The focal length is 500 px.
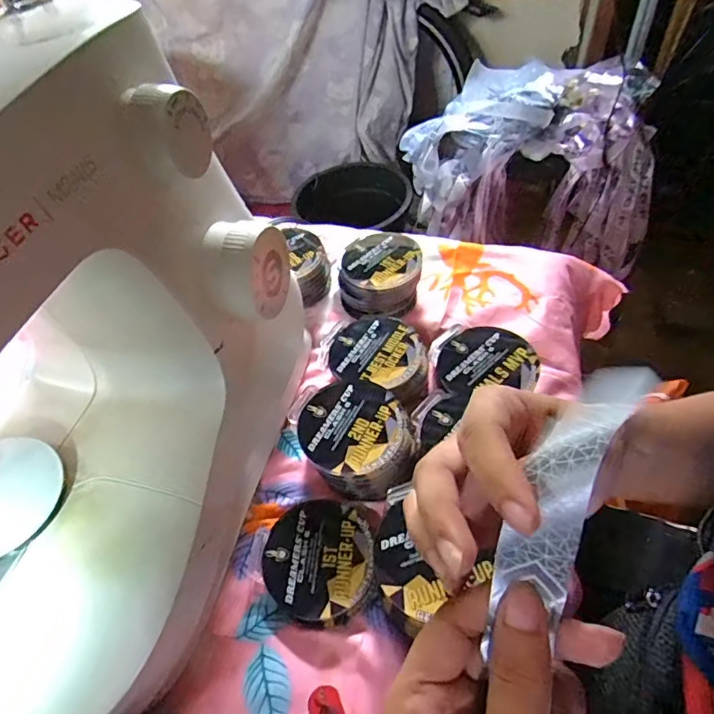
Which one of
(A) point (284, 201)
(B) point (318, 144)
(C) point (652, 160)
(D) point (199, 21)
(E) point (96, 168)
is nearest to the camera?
(E) point (96, 168)

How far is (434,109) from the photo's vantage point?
146.1cm

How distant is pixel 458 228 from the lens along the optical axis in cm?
107.0

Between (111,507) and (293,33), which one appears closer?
(111,507)

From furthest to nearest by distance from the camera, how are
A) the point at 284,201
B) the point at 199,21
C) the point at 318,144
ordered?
the point at 284,201 > the point at 318,144 > the point at 199,21

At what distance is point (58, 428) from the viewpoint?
1.088 ft

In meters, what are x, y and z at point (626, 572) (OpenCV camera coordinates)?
(0.249, 0.199, 0.464)

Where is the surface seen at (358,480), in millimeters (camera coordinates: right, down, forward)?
(1, 82, 332)

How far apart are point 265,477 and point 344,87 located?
52.63 inches

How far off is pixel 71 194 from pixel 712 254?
3.979 ft

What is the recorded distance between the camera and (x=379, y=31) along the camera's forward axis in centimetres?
129.3

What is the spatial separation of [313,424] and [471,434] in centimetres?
18.5

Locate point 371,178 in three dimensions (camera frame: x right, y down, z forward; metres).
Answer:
(0.039, -0.463, 1.301)

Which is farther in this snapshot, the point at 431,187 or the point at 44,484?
the point at 431,187

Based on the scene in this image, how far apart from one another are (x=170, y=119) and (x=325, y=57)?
1.34m

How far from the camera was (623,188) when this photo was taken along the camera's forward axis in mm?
960

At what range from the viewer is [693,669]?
0.29m

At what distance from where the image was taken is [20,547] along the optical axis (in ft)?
0.93

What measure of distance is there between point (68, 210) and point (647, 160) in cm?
103.6

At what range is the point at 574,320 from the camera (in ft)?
1.47

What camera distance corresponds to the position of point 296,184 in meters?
1.67

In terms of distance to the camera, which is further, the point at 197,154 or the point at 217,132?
the point at 217,132

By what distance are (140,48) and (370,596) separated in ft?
1.15
